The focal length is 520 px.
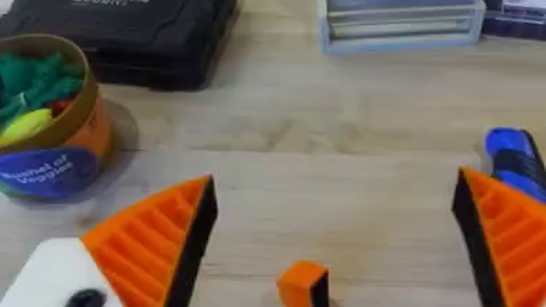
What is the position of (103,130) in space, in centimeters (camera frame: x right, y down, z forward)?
(-15.8, -2.2, 50.3)

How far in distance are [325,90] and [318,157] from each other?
9.0cm

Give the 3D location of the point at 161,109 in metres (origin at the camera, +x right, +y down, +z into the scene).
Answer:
(-0.119, -0.048, 0.573)

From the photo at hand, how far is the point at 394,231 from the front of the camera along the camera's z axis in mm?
450

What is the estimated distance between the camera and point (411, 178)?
0.482 meters

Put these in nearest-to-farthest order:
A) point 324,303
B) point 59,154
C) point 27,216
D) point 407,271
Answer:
1. point 324,303
2. point 407,271
3. point 59,154
4. point 27,216

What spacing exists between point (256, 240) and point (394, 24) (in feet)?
0.960

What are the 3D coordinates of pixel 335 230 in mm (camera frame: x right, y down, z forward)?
(57, 69, 458)

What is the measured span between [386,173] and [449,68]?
0.165 metres

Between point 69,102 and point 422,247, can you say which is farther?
point 69,102

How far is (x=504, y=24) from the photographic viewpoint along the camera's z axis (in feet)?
1.867

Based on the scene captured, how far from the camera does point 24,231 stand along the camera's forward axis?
0.497 m

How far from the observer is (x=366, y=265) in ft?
1.424

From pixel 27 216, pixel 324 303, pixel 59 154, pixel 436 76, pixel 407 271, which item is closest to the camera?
pixel 324 303

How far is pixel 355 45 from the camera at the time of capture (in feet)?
1.928

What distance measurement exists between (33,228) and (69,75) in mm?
145

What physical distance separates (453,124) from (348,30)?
163 millimetres

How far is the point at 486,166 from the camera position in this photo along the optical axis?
1.573 ft

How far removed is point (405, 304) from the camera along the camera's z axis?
0.409 metres

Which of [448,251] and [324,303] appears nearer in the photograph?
[324,303]

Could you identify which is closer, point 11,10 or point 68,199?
point 68,199

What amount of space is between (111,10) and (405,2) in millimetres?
324

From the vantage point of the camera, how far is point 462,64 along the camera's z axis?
566mm
